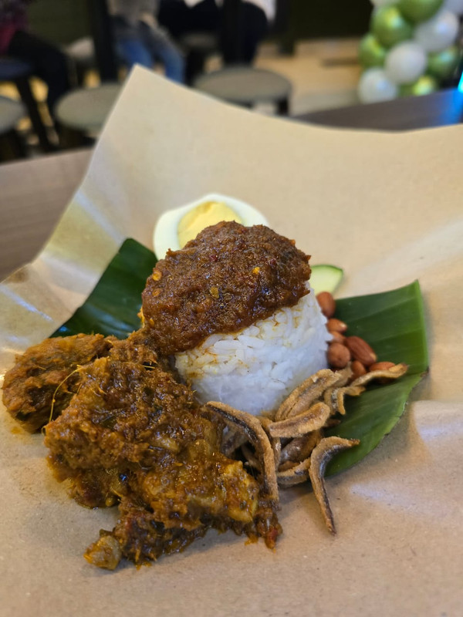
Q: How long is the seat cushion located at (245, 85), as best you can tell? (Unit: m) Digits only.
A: 0.4
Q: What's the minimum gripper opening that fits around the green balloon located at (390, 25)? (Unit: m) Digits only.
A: 0.2
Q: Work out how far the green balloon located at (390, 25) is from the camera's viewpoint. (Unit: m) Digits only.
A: 2.9
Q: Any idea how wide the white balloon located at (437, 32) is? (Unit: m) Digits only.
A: 0.2
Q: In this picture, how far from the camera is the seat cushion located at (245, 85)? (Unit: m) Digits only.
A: 2.7
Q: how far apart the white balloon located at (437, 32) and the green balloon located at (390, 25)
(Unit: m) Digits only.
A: 0.2
